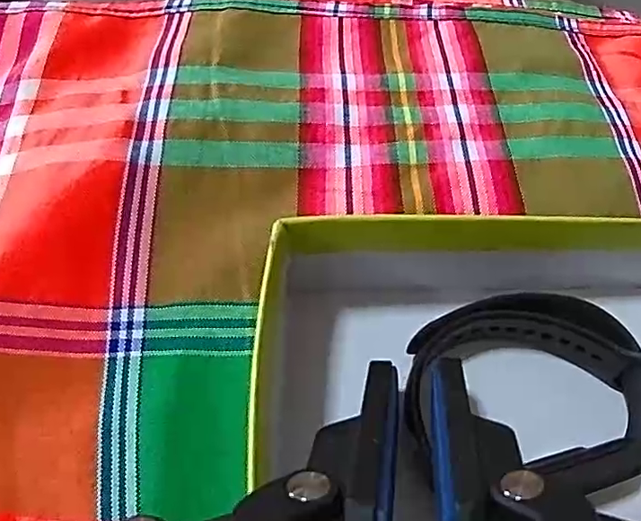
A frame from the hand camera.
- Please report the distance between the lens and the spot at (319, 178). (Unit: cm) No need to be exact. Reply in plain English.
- 16 cm, roughly.
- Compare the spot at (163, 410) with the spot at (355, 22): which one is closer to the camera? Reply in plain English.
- the spot at (163, 410)
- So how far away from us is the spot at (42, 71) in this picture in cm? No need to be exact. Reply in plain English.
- Close to 17 cm.
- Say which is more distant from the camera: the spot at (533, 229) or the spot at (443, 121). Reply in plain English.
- The spot at (443, 121) is more distant.
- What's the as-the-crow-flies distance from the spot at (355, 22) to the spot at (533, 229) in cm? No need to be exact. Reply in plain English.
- I'd say 12 cm.
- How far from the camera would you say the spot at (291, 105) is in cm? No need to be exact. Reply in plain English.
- The spot at (291, 105) sits about 17 cm away.
